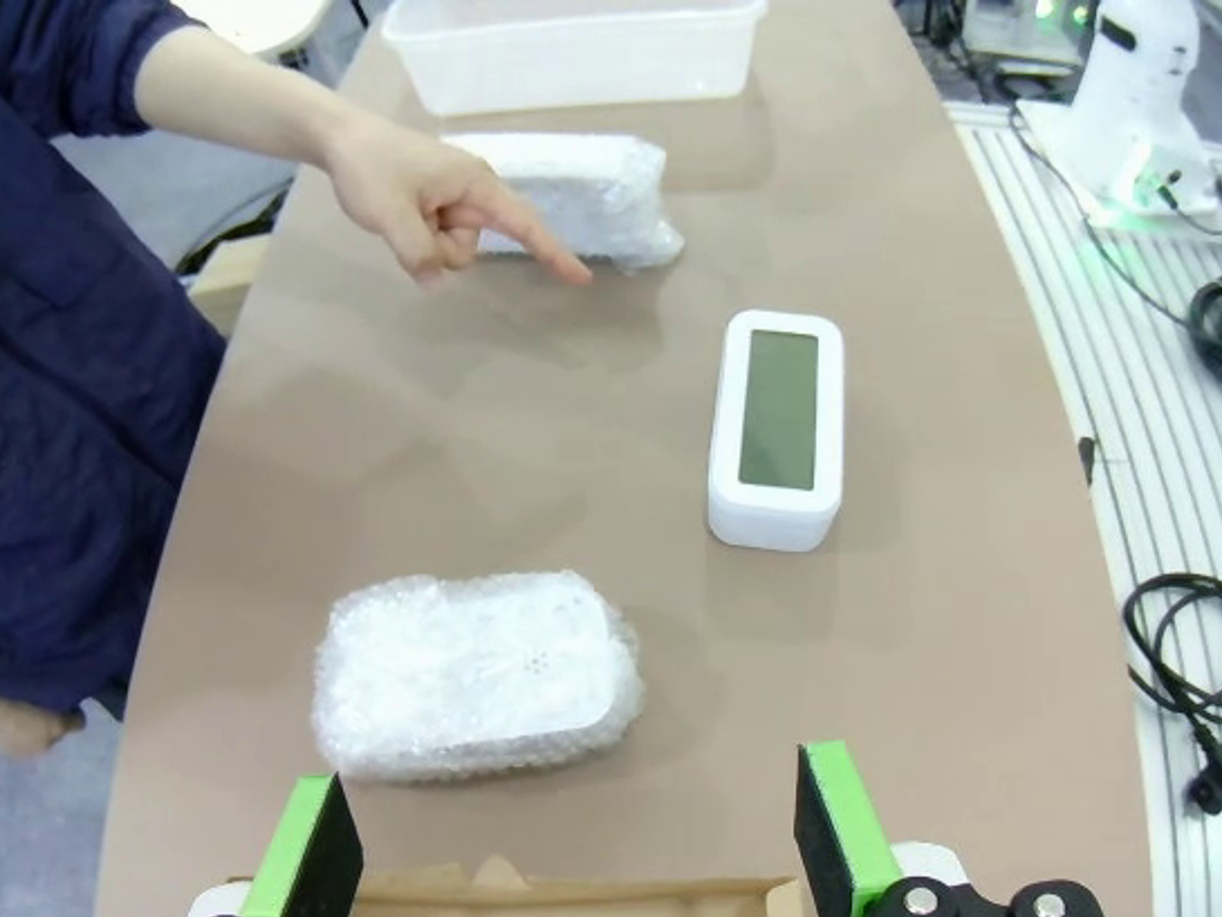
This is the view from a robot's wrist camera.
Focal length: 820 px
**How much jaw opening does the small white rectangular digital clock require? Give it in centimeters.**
7.0

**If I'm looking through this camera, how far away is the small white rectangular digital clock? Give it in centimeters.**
41.9

